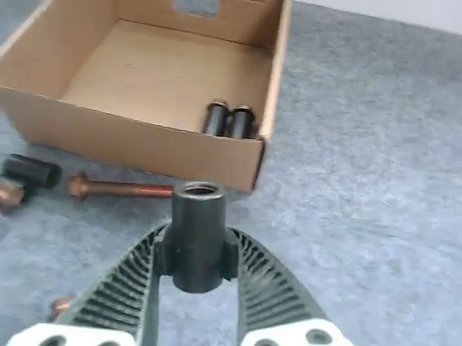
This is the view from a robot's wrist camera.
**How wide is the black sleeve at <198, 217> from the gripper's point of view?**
1.9 cm.

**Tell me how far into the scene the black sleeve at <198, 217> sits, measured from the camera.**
10.7 cm.

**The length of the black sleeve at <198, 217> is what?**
3.9 cm.

